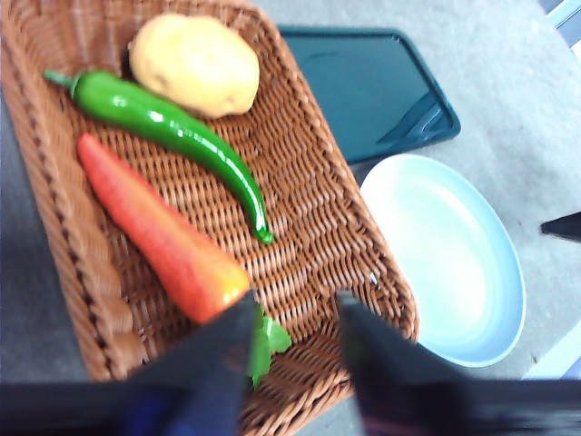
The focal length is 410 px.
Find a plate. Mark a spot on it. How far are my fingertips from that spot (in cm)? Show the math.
Where the fingertips would meet: at (300, 317), depth ≈ 12.3 cm
Plate: at (450, 244), depth ≈ 42.0 cm
Ahead = object depth − fingertip depth = 42.0 − 12.3 = 29.7 cm
Right of the fingertips ≈ 15.5 cm
Down from the fingertips ≈ -0.3 cm
Total distance = √(ahead² + right² + down²) = √(29.7² + 15.5² + (-0.3)²) = 33.5 cm
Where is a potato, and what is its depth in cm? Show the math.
Location: (191, 59)
Opposite edges: (177, 103), (216, 20)
Span in the image = √((216 − 177)² + (103 − 20)²) = 92 px
Physical span ≈ 6.7 cm
Depth = focal length × physical span ÷ span in the image = 410 × 6.7 ÷ 92 = 29.9 cm
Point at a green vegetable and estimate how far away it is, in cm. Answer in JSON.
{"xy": [110, 99], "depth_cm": 26.0}
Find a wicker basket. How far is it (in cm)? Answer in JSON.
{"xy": [329, 247], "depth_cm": 30.9}
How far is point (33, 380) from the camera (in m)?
0.219
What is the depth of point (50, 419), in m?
0.052
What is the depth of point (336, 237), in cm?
30.6
